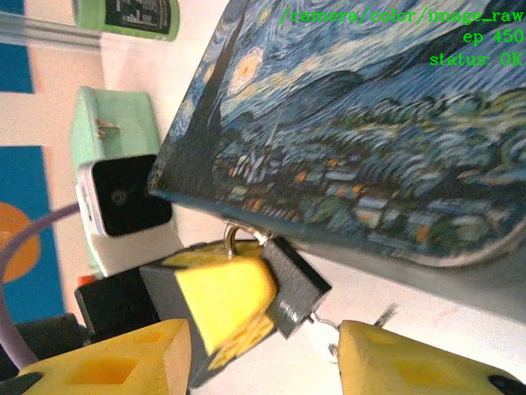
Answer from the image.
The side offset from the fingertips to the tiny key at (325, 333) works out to 0.9 in to the right.
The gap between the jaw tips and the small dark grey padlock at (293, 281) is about 1.4 in.
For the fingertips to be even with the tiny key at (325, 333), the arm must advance 1.0 in.
